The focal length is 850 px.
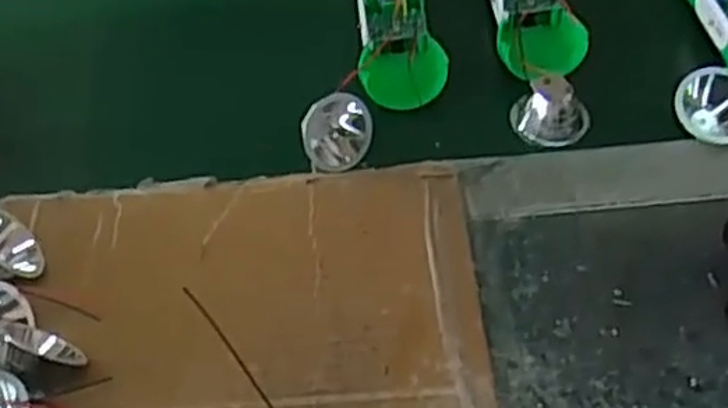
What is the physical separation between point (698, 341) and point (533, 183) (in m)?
0.11

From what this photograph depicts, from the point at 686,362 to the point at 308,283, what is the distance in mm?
178

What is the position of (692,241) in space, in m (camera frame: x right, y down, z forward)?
(0.160, 0.019, 0.428)

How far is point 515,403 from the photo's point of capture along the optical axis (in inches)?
15.12

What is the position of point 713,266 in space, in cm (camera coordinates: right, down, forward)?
(16.7, 3.0, 41.9)

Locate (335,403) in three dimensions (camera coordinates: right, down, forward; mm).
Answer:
(-13, 90, 381)

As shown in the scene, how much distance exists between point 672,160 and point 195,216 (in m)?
0.25

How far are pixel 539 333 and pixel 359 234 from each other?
3.96 inches

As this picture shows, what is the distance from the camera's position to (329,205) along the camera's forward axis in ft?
1.47

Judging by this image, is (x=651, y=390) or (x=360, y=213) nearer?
(x=651, y=390)

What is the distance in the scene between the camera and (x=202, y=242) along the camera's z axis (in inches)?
17.23

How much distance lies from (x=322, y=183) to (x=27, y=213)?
0.16m

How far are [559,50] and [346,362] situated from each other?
0.729 feet

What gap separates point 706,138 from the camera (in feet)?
1.45

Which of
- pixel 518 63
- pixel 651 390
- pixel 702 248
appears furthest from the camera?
pixel 518 63

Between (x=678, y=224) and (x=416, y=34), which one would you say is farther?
(x=416, y=34)

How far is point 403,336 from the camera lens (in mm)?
400

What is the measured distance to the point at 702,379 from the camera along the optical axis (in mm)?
387

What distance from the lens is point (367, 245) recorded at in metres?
0.43

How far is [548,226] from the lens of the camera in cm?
43.8

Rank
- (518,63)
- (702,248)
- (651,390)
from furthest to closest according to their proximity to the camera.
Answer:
(518,63) → (702,248) → (651,390)

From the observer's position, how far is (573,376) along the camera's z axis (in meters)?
0.39
